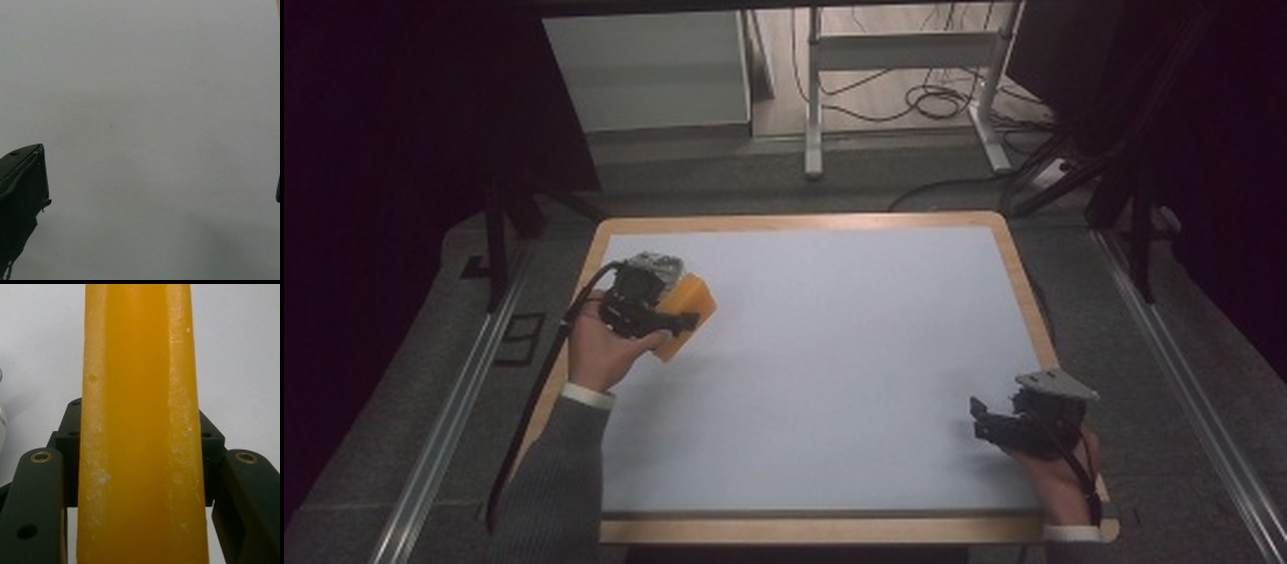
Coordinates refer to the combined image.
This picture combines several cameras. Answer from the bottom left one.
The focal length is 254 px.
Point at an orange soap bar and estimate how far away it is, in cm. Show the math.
Pixel: (140, 424)
Edge pixels: (80, 424), (200, 424)
Apparent size = 200 - 80 = 120 px
Actual size: about 3.5 cm
Distance = focal length * actual size / apparent size = 254 * 3.5 / 120 = 7.4 cm
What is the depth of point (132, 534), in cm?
6.6
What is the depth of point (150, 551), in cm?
6.5
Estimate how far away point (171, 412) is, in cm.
7.4
